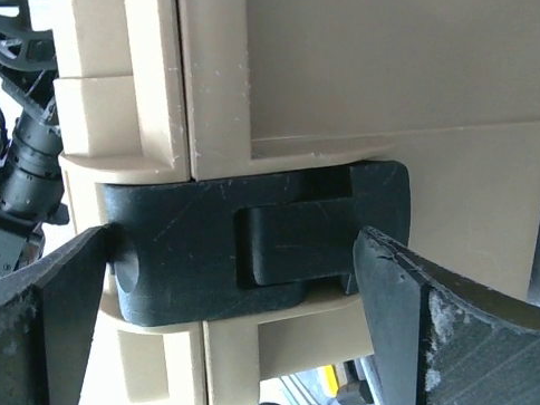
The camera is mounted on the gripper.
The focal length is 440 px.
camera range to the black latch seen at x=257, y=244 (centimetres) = 14
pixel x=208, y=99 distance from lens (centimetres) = 13
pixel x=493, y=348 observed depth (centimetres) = 7
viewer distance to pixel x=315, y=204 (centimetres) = 14
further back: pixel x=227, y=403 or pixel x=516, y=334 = pixel x=227, y=403
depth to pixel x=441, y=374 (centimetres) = 9
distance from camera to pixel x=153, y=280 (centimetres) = 13
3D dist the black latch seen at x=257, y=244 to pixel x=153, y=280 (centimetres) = 3
